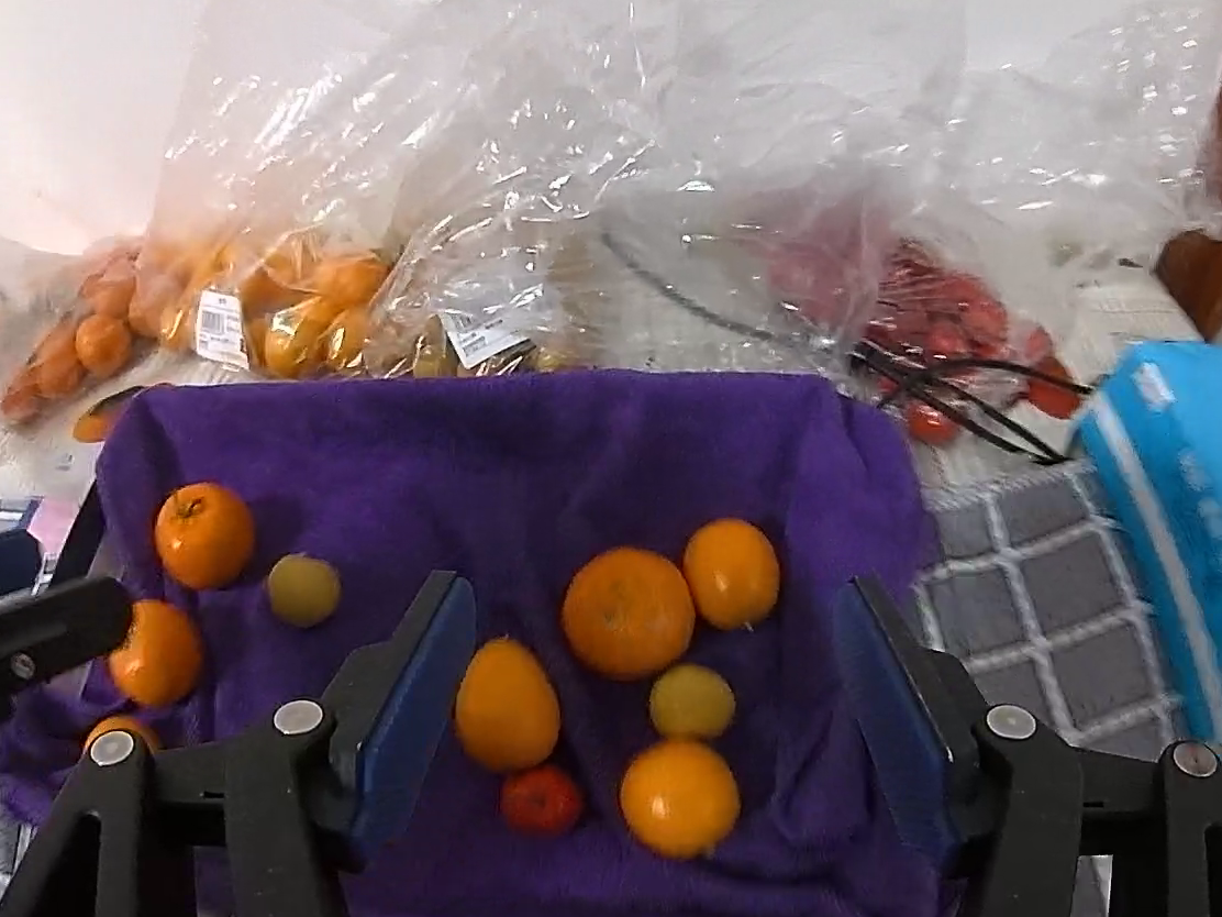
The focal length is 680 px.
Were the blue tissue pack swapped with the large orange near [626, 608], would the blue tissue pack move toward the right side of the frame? no
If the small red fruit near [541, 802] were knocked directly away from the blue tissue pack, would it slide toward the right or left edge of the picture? left
